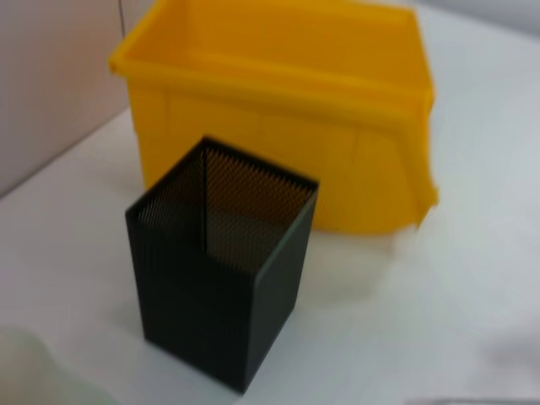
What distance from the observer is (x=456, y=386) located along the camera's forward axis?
0.990 feet

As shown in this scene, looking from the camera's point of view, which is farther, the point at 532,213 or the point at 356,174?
the point at 532,213

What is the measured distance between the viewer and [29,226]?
0.360 meters

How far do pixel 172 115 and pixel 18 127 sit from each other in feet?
0.463

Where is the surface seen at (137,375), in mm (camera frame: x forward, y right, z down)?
(294, -72, 97)

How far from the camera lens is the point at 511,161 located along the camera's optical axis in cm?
43.6

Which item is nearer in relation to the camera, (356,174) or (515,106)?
(356,174)

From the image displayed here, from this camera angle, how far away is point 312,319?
326 mm

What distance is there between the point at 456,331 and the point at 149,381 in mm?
190

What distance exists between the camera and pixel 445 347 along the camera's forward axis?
1.046 ft

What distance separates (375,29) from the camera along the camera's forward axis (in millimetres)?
398

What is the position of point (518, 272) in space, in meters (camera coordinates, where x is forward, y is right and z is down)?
(0.360, 0.176, 0.047)

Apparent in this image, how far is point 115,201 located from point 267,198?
14.9cm

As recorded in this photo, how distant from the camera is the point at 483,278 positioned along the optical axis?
35.6 centimetres

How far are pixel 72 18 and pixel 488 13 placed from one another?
0.459 meters

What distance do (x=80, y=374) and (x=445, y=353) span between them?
0.707 ft

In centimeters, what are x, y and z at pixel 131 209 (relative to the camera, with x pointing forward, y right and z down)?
(23.4, -6.1, 0.2)

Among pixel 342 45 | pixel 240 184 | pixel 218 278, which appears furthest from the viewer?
pixel 342 45

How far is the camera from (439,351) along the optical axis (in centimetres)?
31.7

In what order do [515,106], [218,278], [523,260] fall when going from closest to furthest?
[218,278] → [523,260] → [515,106]

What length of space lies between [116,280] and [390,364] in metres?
0.180

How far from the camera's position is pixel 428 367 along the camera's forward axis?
12.19 inches
